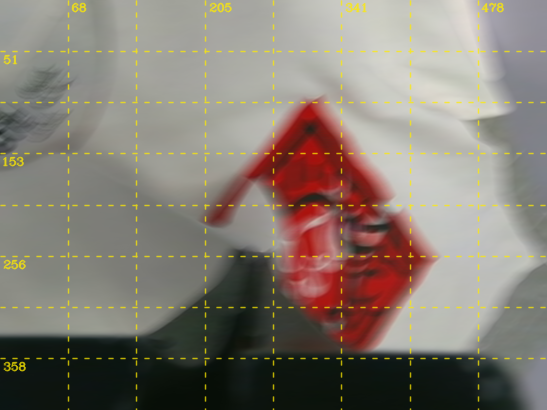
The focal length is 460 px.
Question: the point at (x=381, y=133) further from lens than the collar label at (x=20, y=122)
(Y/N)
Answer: Y

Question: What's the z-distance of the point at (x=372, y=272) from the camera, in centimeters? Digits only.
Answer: 42.4

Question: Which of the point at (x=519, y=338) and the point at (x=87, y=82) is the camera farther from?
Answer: point at (x=519, y=338)

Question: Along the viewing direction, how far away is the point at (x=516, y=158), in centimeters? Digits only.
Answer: 52.2

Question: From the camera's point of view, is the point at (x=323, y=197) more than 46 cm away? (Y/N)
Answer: N

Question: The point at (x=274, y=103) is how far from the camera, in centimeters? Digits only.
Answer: 29.7

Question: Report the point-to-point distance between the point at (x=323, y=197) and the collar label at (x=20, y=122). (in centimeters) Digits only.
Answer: 21.1

